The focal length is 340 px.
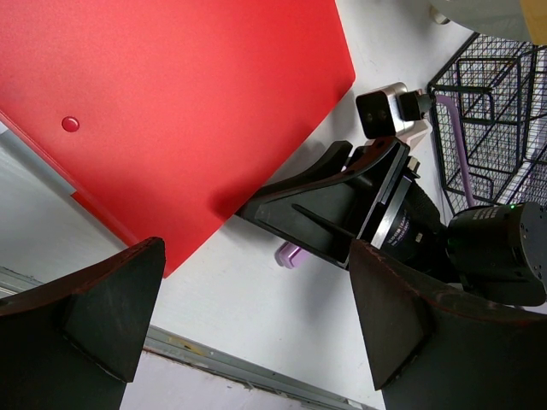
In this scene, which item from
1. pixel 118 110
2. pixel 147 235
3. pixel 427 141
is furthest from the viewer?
pixel 427 141

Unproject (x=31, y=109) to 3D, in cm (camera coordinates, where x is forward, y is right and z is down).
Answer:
(16.3, -11.6, -4.8)

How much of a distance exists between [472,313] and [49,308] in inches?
3.52

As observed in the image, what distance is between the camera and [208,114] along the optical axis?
22.5 centimetres

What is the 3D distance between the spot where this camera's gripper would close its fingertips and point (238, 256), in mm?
155

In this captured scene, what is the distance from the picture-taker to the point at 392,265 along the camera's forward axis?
0.356ft

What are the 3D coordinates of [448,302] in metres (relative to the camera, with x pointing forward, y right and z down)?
(0.076, 0.042, 0.022)

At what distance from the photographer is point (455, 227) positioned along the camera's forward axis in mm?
260

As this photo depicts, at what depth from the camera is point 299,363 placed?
427 mm

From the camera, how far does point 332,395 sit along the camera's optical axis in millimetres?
529

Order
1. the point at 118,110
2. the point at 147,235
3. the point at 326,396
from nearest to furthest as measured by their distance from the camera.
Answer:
the point at 118,110
the point at 147,235
the point at 326,396

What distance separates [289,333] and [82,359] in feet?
1.08

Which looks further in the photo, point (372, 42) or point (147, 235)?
point (372, 42)

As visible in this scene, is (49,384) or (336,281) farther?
(336,281)

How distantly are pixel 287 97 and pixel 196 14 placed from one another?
90 millimetres

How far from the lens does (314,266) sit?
37.5 centimetres

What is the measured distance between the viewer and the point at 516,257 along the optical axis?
0.22 metres

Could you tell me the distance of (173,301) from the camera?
0.893ft

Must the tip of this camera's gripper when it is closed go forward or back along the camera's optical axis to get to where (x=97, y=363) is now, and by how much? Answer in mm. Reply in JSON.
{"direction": "back", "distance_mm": 56}

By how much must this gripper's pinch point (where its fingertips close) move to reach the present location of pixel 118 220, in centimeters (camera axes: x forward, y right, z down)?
(5.5, -8.6, -0.9)

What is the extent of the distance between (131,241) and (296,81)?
0.17 meters

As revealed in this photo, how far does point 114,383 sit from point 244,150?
17.8cm

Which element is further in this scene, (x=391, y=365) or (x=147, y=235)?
(x=147, y=235)

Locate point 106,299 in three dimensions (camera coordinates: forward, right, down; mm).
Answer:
(98, -47, 27)

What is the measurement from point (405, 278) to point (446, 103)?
0.40 m

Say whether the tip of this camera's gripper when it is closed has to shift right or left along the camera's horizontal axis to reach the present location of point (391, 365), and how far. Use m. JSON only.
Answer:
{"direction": "right", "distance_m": 0.042}

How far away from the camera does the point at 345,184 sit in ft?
0.79
